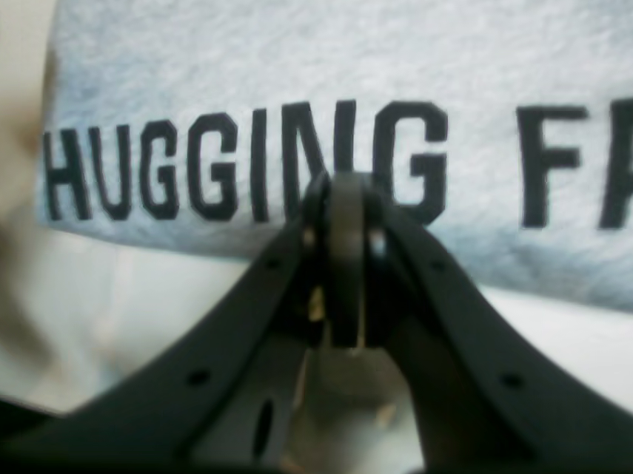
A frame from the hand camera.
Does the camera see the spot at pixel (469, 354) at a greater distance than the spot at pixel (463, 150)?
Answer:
Nope
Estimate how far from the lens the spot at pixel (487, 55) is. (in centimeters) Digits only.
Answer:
13.8
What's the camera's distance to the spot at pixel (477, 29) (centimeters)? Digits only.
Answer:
13.9
